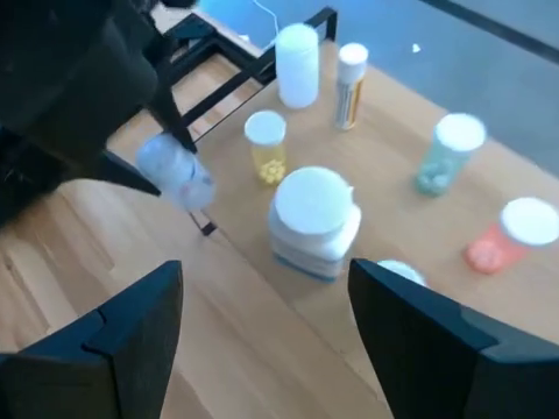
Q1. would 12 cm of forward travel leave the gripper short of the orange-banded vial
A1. Yes

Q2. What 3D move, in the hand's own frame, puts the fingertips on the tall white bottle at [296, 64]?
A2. Right: 3.5 cm; up: 5.9 cm; forward: 21.0 cm

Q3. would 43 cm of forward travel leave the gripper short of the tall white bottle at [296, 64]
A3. No

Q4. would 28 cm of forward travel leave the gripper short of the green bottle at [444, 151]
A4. No

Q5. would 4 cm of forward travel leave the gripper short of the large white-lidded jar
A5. Yes

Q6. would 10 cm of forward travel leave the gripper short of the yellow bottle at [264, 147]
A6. Yes

